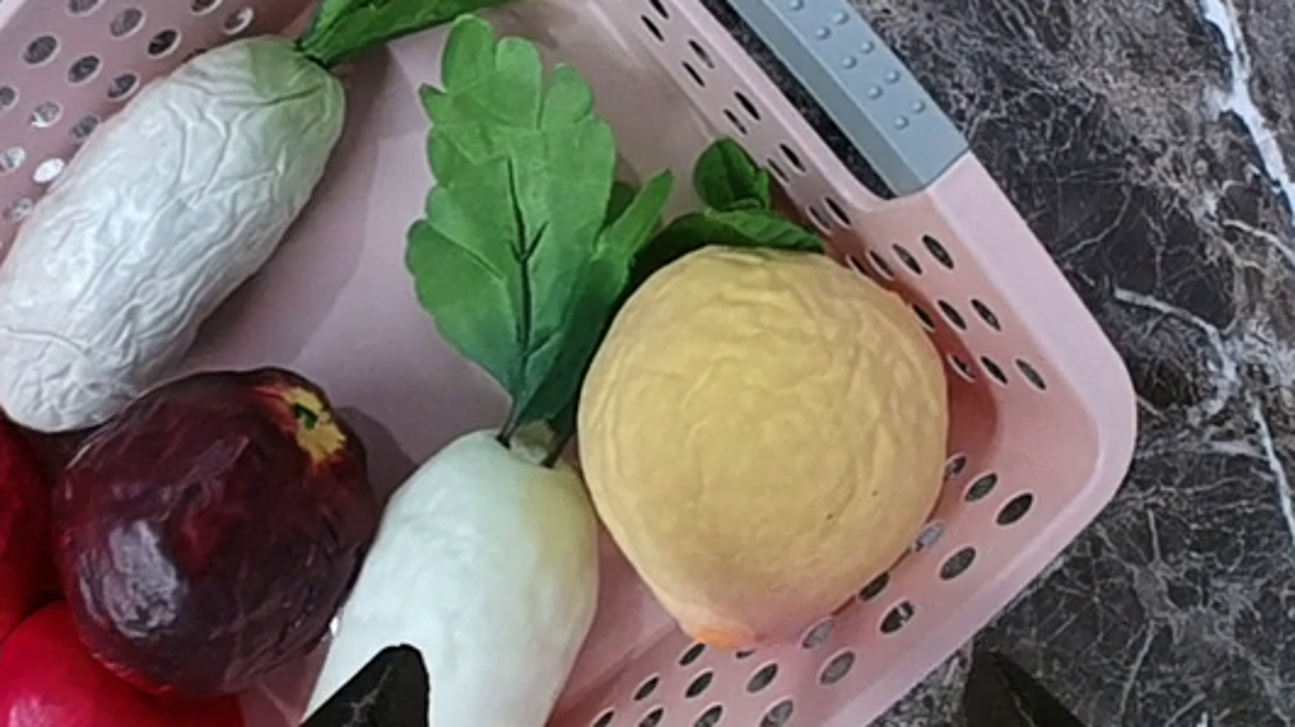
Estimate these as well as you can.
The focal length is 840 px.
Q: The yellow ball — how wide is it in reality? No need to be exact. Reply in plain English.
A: roughly 70 mm
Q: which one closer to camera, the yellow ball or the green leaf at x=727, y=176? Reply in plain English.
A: That would be the yellow ball.
